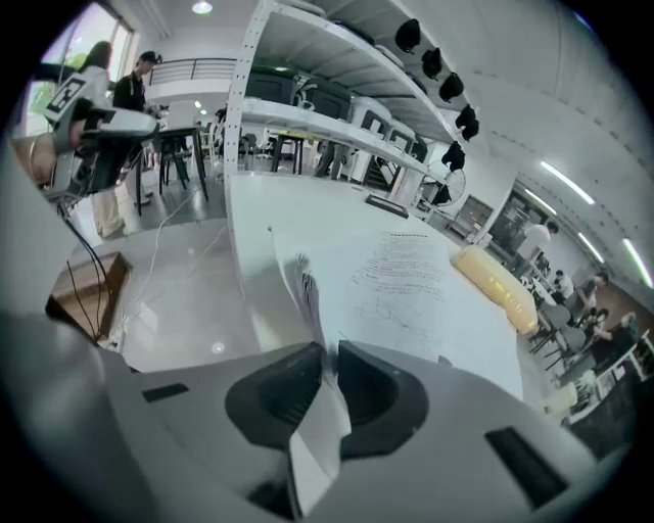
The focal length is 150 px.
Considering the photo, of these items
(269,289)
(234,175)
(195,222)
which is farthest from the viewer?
(195,222)

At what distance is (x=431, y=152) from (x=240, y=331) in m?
2.534

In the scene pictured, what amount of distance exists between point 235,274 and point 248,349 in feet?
1.887

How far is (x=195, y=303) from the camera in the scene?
77.5 centimetres

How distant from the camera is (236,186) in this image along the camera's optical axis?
368 millimetres

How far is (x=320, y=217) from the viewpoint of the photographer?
31.4cm

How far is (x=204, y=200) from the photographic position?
1.316 meters

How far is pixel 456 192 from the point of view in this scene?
1.946 metres

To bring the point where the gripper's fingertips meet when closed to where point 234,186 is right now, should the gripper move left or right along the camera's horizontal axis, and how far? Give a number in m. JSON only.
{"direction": "left", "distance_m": 0.262}

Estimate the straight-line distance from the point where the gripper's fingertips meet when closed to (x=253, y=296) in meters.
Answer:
0.077

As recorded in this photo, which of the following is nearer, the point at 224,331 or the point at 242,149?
the point at 224,331

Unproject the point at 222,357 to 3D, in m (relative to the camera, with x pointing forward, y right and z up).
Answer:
(0.618, -0.548, -0.471)

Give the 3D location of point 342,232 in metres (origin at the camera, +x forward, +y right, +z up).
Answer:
(0.280, 0.024, 0.059)

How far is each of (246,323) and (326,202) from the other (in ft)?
2.616

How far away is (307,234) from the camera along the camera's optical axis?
0.246 metres

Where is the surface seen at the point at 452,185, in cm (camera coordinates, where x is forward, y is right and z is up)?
(191.0, 194.3, 126.2)

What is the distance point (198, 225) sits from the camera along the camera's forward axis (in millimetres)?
1040

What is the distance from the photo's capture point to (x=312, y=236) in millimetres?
245

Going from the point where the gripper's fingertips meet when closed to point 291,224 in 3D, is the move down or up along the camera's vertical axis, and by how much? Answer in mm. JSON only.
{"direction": "up", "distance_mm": 124}

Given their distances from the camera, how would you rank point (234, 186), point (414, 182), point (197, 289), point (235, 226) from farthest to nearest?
point (414, 182) > point (197, 289) > point (234, 186) > point (235, 226)

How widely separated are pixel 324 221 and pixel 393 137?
1106 mm

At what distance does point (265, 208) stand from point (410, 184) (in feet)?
6.940

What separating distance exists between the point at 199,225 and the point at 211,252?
25.5 centimetres

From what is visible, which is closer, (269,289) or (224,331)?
(269,289)

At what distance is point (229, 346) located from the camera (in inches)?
26.33

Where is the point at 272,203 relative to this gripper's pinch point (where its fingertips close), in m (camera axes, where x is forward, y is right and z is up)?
(0.215, -0.123, 0.190)

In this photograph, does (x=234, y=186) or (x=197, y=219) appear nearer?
(x=234, y=186)
